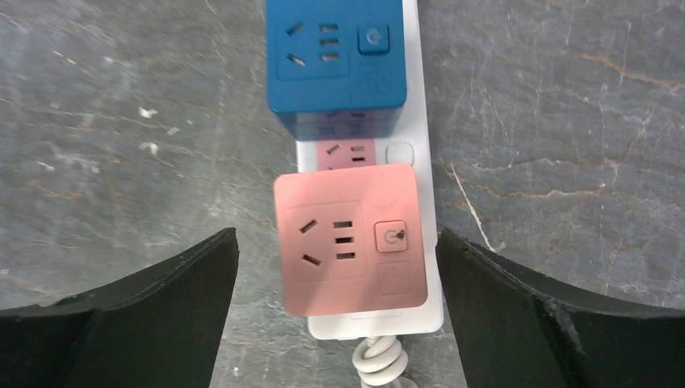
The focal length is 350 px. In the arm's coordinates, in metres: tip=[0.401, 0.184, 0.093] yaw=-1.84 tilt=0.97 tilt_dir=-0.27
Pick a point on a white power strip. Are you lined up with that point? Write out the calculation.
White power strip: at (405, 147)
Going straight down, the gripper lands at: (337, 234)
Offset right in the image ≈ 0.040 m
Offset up in the image ≈ 0.048 m
Image right, in the arm's axes = (cos(yaw), sin(yaw)) = (cos(-1.84), sin(-1.84)) = (-0.266, -0.964)
Image up, in the arm's axes = (-sin(yaw), cos(yaw)) = (0.964, -0.266)
Move = offset right × image right + offset up × image up = 0.040 × (-0.266, -0.964) + 0.048 × (0.964, -0.266) = (0.036, -0.051) m
New position = tip + move = (0.401, 0.184) + (0.036, -0.051) = (0.437, 0.133) m
Distance to move = √(0.036² + (-0.051)²) = 0.062 m
Lined up (within 0.02 m)? 0.062 ≥ 0.02, so no
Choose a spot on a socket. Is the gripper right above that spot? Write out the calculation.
Socket: at (348, 217)
Going straight down, the gripper lands at: (337, 234)
Offset right in the image ≈ 0.004 m
Offset up in the image ≈ 0.006 m
Image right, in the arm's axes = (cos(yaw), sin(yaw)) = (cos(-1.84), sin(-1.84)) = (-0.266, -0.964)
Image up, in the arm's axes = (-sin(yaw), cos(yaw)) = (0.964, -0.266)
Move = offset right × image right + offset up × image up = 0.004 × (-0.266, -0.964) + 0.006 × (0.964, -0.266) = (0.005, -0.005) m
New position = tip + move = (0.401, 0.184) + (0.005, -0.005) = (0.406, 0.179) m
Distance to move = √(0.005² + (-0.005)²) = 0.007 m
Lined up (within 0.02 m)? 0.007 < 0.02, so yes
